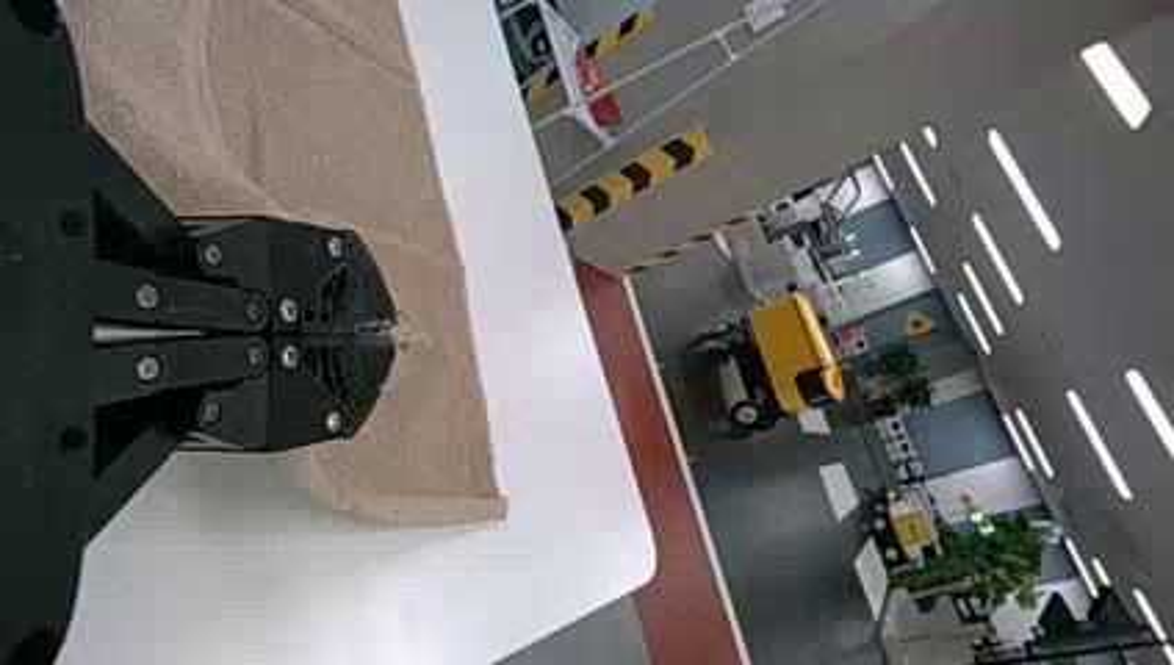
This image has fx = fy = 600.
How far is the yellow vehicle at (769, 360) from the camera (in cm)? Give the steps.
Real size ≈ 72.3 cm
Opposite edges: (751, 314), (791, 415)
Size in pixels = √((791 − 751)² + (415 − 314)²) = 109 px
Distance from the camera = focal length × real size ÷ size in pixels = 600 × 72.3 ÷ 109 = 398.0 cm
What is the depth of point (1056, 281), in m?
5.746
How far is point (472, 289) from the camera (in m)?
0.507
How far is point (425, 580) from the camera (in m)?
0.347
